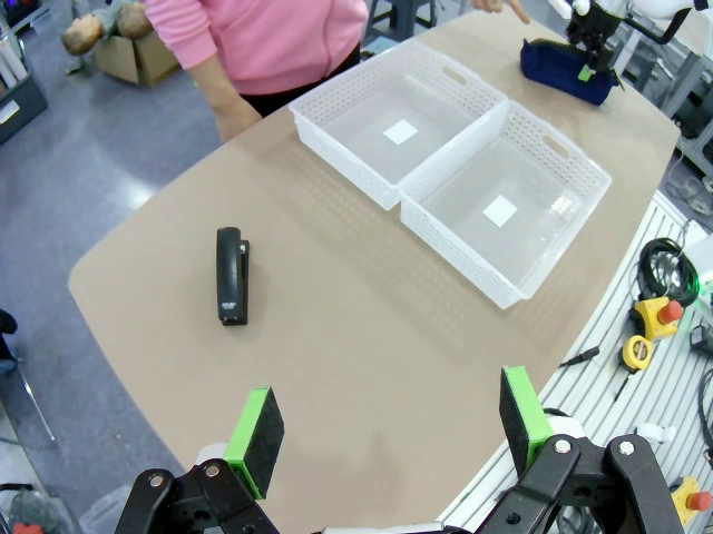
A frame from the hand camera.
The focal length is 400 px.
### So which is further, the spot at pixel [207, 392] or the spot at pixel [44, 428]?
I'd go with the spot at pixel [44, 428].

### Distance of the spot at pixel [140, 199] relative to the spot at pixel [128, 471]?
I get 45.5 inches.

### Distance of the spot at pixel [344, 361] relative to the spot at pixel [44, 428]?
Around 59.2 inches, point to point.

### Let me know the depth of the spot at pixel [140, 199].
Estimated at 64.3 inches.

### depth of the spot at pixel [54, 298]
Close to 55.3 inches.

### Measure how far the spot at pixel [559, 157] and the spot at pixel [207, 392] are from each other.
Estimated: 24.7 inches.

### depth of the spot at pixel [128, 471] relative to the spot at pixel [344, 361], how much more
The spot at pixel [128, 471] is 26.3 inches farther back.

